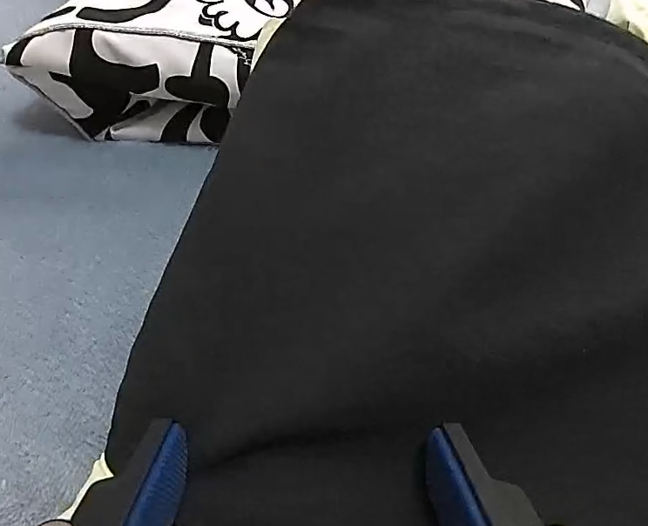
depth of the large black garment at column 545, row 250
Measure in inches. Estimated at 5.2 in.
Pick the nearer of pixel column 262, row 101 and pixel column 103, row 412. pixel column 103, row 412
Please determine whether pixel column 431, row 306 is closer to the camera than pixel column 179, row 205. Yep.
what is distance between the large black garment at column 545, row 250 and pixel column 103, row 412
Measure in inches. Close to 5.0 in.
depth from camera for pixel column 206, row 402
Measure in inches. 4.4 in.
